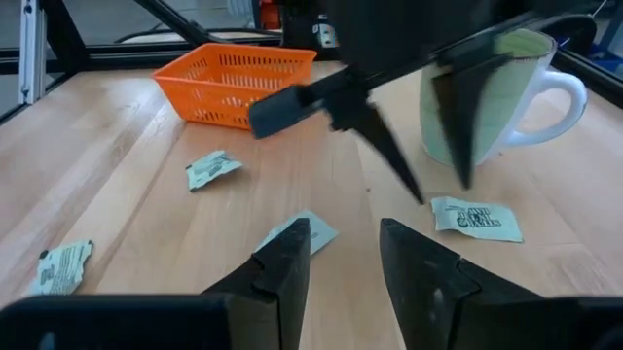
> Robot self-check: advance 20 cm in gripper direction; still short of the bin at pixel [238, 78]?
Yep.
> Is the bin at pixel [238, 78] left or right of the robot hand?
Left.
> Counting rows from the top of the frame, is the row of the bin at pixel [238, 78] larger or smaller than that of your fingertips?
Smaller.
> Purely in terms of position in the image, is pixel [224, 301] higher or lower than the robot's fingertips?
Lower.
